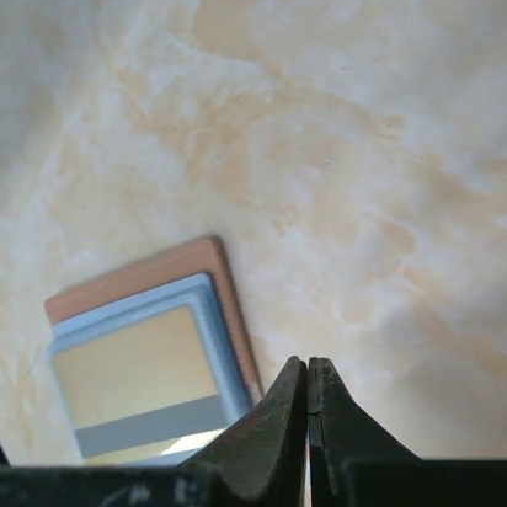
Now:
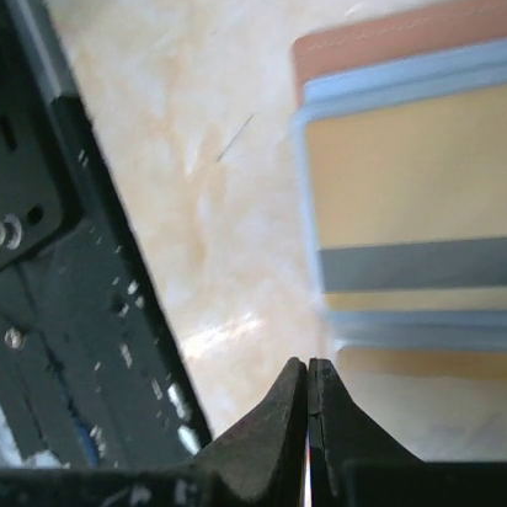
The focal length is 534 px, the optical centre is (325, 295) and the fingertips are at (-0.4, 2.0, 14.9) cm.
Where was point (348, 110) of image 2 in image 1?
[72, 343]
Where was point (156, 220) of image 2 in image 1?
[3, 417]
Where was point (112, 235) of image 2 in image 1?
out of view
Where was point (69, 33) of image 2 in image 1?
out of view
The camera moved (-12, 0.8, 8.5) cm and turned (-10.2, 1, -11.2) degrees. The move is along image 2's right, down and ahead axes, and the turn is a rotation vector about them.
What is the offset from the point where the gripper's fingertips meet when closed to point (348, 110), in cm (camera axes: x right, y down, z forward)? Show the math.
In image 1: (72, 343)
Lens distortion: small
Corrected for the turn = (72, 343) rotated by (10.2, -1, 11.2) degrees = (63, 196)
Shift in x = 63 − 348 = -285 px
Pixels from centre = 63 − 325 = -262 px
Depth = (focal length × move right − pixels from centre × move ahead) / shift = (534 × (-12) − (-262) × 8.5) / (-285) = (-6408 − (-2227)) / (-285) = -4181 / (-285) = 14.7 cm
Right of the camera = (x − centre x) × depth / focal length = (348 − 325) × 14.7 / 534 = 0.6 cm
Down from the camera = (y − centre y) × depth / focal length = (110 − 295) × 14.7 / 534 = -5.1 cm
From the fingertips = (right, down, depth) − fingertips = (0.6, -5.1, 14.7) − (-0.4, 2.0, 14.9) = (1.0, -7.1, -0.2) cm
Between the fingers? no
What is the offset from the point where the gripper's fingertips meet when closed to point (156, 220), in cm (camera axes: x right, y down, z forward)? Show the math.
In image 1: (3, 417)
Lens distortion: small
Corrected for the turn = (3, 417) rotated by (10.2, -1, 11.2) degrees = (-14, 256)
Shift in x = -14 − 156 = -170 px
Pixels from centre = -14 − 325 = -339 px
Depth = (focal length × move right − pixels from centre × move ahead) / shift = (534 × (-12) − (-339) × 8.5) / (-170) = (-6408 − (-2881.5)) / (-170) = -3526.5 / (-170) = 20.7 cm
Right of the camera = (x − centre x) × depth / focal length = (156 − 325) × 20.7 / 534 = -6.6 cm
Down from the camera = (y − centre y) × depth / focal length = (220 − 295) × 20.7 / 534 = -2.9 cm
From the fingertips = (right, down, depth) − fingertips = (-6.6, -2.9, 20.7) − (-0.4, 2.0, 14.9) = (-6.2, -4.9, 5.8) cm
Between the fingers? no
